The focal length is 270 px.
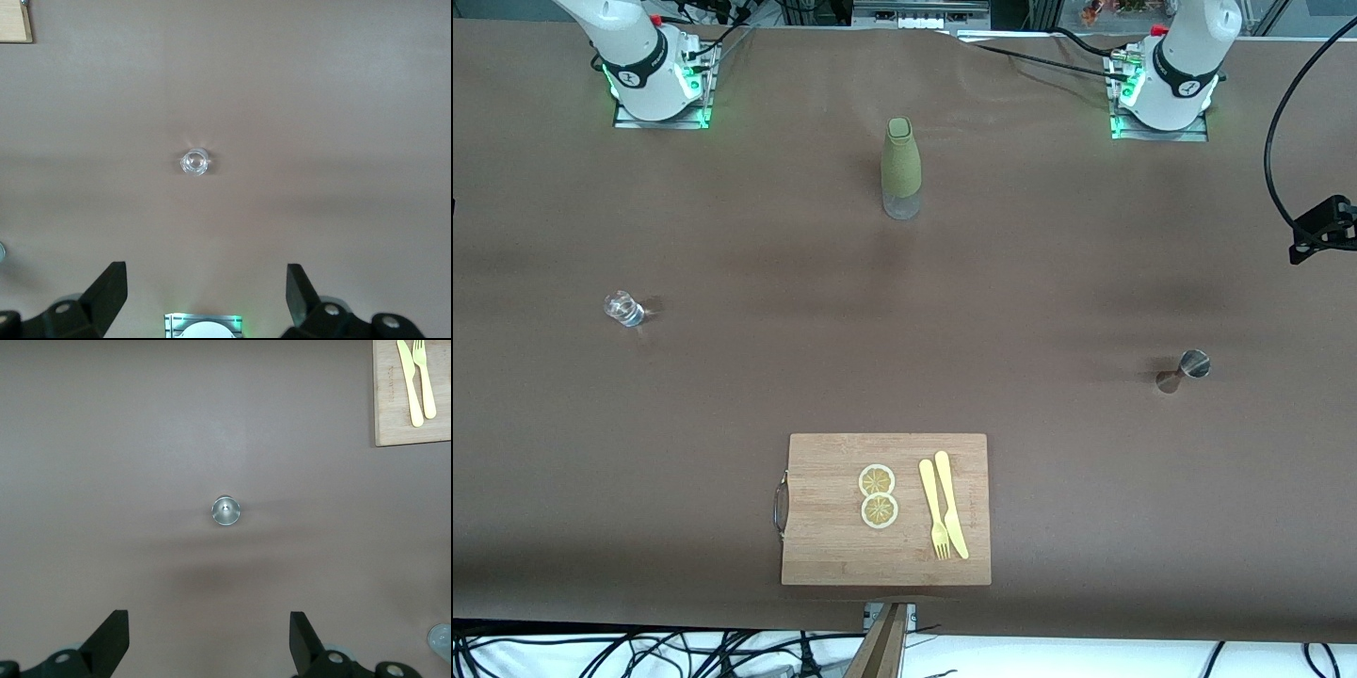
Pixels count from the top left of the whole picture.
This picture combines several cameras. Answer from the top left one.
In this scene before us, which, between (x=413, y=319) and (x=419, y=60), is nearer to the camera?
(x=419, y=60)

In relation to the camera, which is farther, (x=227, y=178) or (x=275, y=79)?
(x=227, y=178)

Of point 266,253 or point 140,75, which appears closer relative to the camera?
point 140,75

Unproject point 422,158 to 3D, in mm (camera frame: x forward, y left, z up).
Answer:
(572, -414, 26)

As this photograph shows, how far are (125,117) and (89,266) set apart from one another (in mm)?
378

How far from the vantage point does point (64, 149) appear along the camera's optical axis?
57.3 centimetres

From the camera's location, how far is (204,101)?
21.40 inches

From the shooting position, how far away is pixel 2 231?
2.061ft

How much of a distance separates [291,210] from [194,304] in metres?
0.342

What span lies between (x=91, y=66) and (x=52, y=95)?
0.103 metres

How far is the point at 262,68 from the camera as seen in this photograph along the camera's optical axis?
52.6 cm

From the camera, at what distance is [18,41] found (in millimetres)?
504

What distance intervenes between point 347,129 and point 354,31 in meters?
0.182

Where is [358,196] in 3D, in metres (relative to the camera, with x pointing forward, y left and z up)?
(0.597, -0.288, -0.059)

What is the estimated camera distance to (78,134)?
1.851ft

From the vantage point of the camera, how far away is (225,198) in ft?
1.973

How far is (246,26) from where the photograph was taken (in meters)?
0.505

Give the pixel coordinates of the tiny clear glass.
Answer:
(194,162)
